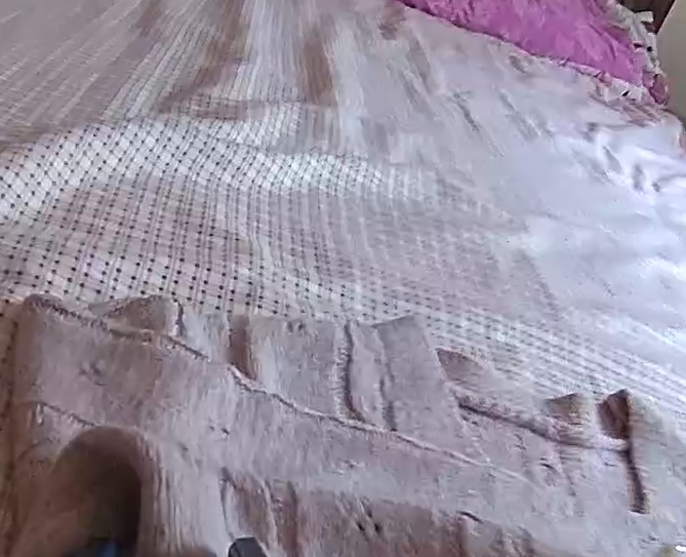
Input: From this vantage point, how far off is the spot at pixel (62,300), in cm?
Output: The depth is 25.9 cm.
Input: What is the true 3D distance from the spot at pixel (506,477) to the point near (364,478), in cm?
Output: Around 6.9 cm.
Input: The spot at pixel (164,192) and the spot at pixel (657,288): how much farther off is the second one, in cm?
Output: 27.1 cm.
Input: If you measured from the camera, would the spot at pixel (606,127) or the point near (364,478) be closer?
Output: The point near (364,478), by the look of it.
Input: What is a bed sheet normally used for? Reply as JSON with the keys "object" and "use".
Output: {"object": "bed sheet", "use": "covering a mattress so that people can sleep on it"}
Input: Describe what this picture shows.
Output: A folded, brownish-pink piece of soft fabric lies on a pale patterned bed cover, with something bright pink at the far edge.
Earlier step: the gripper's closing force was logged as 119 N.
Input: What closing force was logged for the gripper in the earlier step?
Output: The logged closing force was 119 N.
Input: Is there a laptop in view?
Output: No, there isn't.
